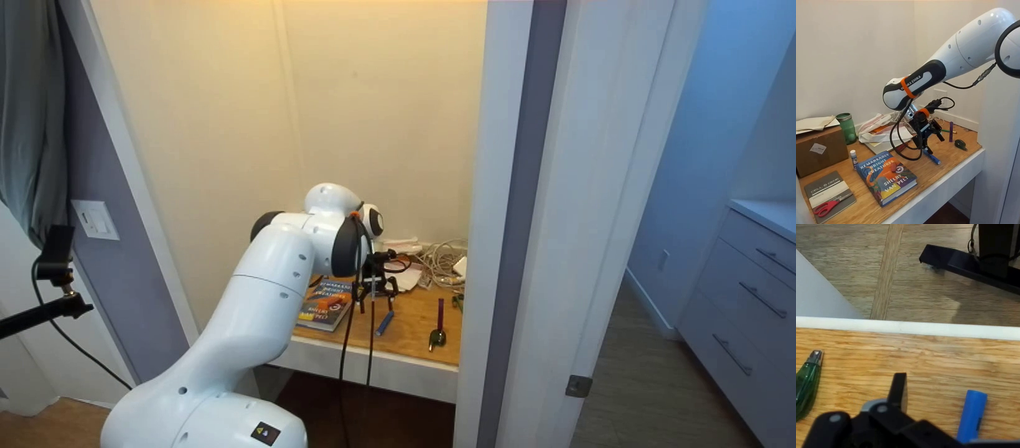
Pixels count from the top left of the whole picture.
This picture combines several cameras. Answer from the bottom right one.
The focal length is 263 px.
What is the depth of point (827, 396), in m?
0.276
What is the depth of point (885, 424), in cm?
10.6
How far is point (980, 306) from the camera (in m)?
1.071
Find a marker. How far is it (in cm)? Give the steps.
Position in the image: (971, 416)
Edge pixels: (961, 415), (981, 420)
Span in pixels = √((981 - 961)² + (420 - 415)²) = 21 px
Physical span ≈ 1.7 cm
Distance from the camera = focal length × physical span / span in pixels = 263 × 1.7 / 21 = 21.3 cm
